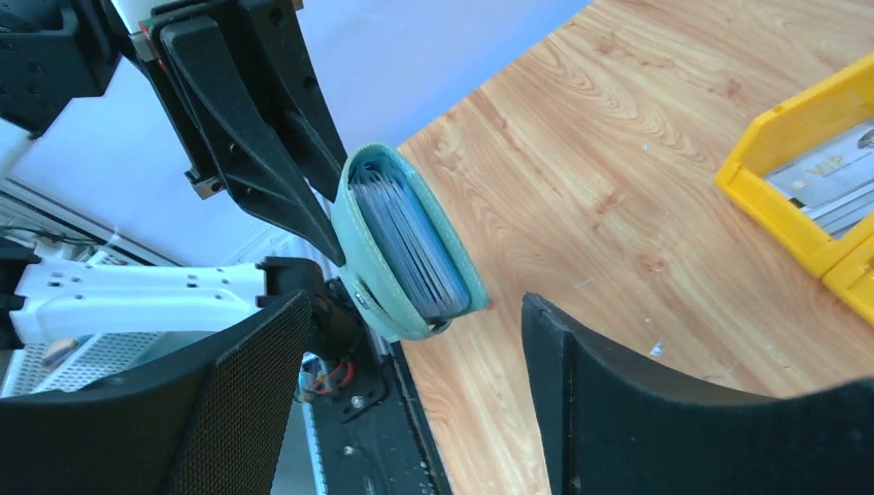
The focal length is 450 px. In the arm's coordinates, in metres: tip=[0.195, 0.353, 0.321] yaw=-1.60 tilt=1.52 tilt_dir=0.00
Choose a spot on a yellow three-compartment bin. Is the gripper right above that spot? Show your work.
Yellow three-compartment bin: at (833, 107)
Where the gripper would land: (439, 324)
Error right in the picture ≈ 0.253 m
Error up in the picture ≈ 0.236 m
Picture right, in the arm's axes = (cos(yaw), sin(yaw)) = (cos(-1.60), sin(-1.60)) = (-0.029, -1.000)
Picture up, in the arm's axes = (-sin(yaw), cos(yaw)) = (1.000, -0.029)
Move = error right × picture right + error up × picture up = 0.253 × (-0.029, -1.000) + 0.236 × (1.000, -0.029) = (0.229, -0.260) m
Goal = tip + move = (0.195, 0.353) + (0.229, -0.260) = (0.424, 0.093) m
Length of the move = √(0.229² + (-0.260)²) = 0.346 m
Lined up (within 0.02 m)? 0.346 ≥ 0.02, so no
